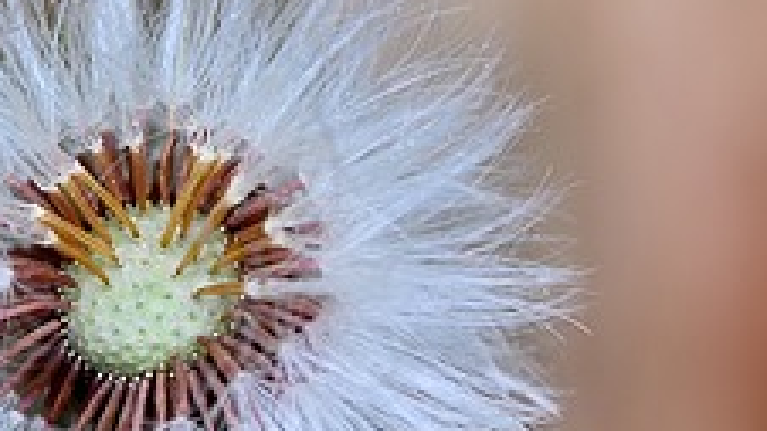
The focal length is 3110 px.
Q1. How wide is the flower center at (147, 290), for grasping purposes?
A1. 14 millimeters.

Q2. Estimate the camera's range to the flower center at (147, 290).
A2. 129 millimeters.

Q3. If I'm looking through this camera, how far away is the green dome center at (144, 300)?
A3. 129 millimeters.

